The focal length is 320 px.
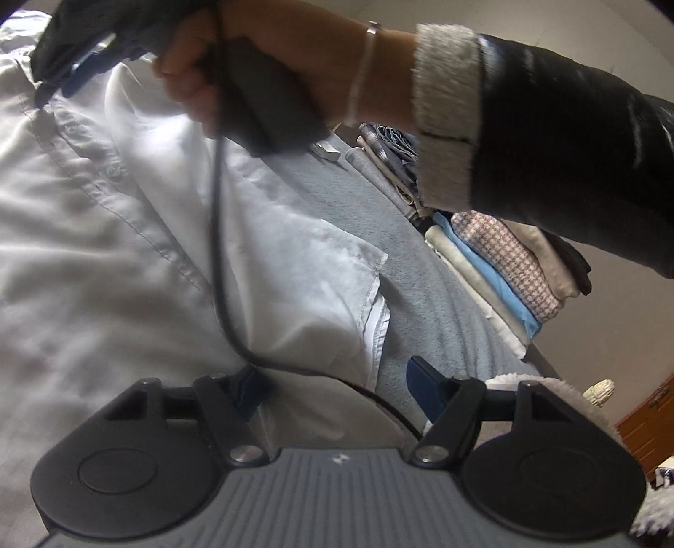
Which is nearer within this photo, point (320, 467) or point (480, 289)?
point (320, 467)

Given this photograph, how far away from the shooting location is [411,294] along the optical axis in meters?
0.36

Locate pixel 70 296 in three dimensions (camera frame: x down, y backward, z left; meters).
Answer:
(0.004, -0.099, 0.116)

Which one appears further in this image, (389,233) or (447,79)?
(389,233)

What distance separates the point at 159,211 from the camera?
0.17m

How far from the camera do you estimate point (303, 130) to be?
133mm

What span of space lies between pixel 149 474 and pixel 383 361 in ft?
0.67

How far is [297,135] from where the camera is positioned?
13.4 centimetres

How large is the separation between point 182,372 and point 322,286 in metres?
0.14

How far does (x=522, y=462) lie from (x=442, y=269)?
19.49 inches

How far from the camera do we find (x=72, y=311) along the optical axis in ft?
0.32

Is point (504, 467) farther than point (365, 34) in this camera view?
No

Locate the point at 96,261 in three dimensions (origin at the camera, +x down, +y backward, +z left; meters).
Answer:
(-0.012, -0.117, 0.117)

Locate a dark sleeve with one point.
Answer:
[569, 140]

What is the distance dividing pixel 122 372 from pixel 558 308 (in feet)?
1.96

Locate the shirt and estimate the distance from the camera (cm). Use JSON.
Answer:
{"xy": [105, 253], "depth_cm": 12.4}

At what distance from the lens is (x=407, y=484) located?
0.05m

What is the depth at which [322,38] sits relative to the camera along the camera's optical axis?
0.357 ft

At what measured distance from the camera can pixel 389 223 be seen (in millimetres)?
495
